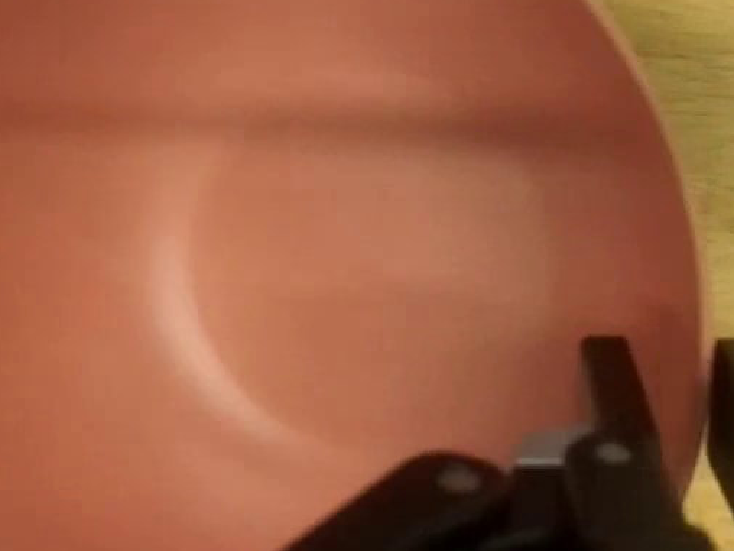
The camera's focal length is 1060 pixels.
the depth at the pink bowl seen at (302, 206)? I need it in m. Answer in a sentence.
The pink bowl seen at (302, 206) is at a depth of 0.254 m.
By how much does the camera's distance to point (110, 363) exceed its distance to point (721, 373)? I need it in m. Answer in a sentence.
The extra depth of point (110, 363) over point (721, 373) is 0.094 m.
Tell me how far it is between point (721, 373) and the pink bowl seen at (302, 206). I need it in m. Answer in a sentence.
The distance of point (721, 373) from the pink bowl seen at (302, 206) is about 0.120 m.
